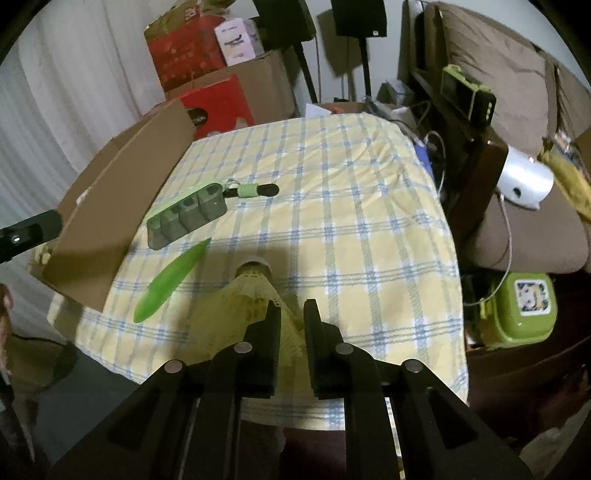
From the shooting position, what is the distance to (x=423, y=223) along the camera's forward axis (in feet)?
0.567

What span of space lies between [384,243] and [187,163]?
322mm

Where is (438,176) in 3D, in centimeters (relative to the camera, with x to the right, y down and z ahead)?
(31.6, -14.6, 39.3)

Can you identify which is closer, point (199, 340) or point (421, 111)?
point (199, 340)

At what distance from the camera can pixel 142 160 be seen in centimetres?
25.9

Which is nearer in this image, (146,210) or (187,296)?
(187,296)

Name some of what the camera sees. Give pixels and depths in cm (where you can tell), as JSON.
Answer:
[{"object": "cardboard box", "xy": [122, 207], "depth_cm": 23.0}, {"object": "counter", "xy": [351, 207], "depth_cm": 20.3}, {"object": "yellow shuttlecock", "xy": [255, 291]}]

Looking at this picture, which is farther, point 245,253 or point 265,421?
point 245,253

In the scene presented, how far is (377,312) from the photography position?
14.3cm

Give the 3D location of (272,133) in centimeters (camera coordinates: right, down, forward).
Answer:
(-2.7, -17.1, 32.0)

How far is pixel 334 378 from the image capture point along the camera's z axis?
0.066 meters

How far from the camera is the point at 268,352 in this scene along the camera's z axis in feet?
0.259

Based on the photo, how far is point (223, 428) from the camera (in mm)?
42

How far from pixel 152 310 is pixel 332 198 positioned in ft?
0.673

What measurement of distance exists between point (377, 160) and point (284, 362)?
0.225m

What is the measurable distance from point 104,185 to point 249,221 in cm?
18.9

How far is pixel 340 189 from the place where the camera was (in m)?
0.220

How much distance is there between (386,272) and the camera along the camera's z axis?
158mm
